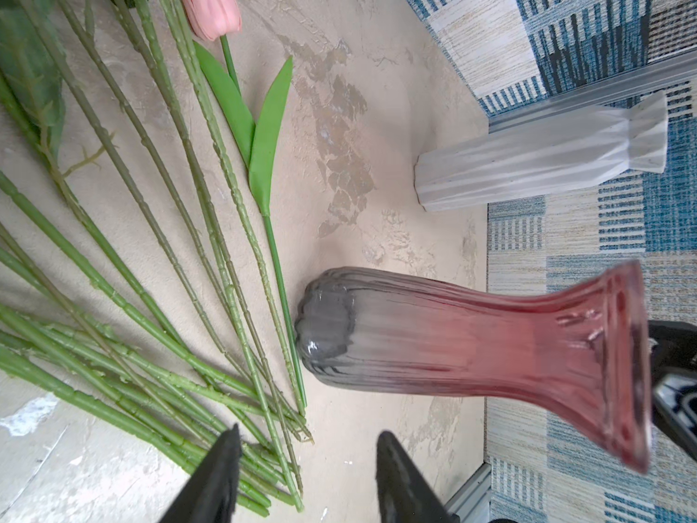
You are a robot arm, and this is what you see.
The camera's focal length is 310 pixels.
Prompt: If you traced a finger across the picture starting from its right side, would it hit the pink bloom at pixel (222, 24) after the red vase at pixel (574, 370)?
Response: yes

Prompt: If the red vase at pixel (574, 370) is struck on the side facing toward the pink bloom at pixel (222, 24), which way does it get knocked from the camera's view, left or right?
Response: right

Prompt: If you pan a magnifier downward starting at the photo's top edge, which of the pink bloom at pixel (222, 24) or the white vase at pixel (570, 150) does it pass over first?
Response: the pink bloom

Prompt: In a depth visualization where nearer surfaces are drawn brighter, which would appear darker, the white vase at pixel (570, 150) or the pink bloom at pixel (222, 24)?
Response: the white vase

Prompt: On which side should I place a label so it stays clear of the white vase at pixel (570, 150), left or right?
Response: left

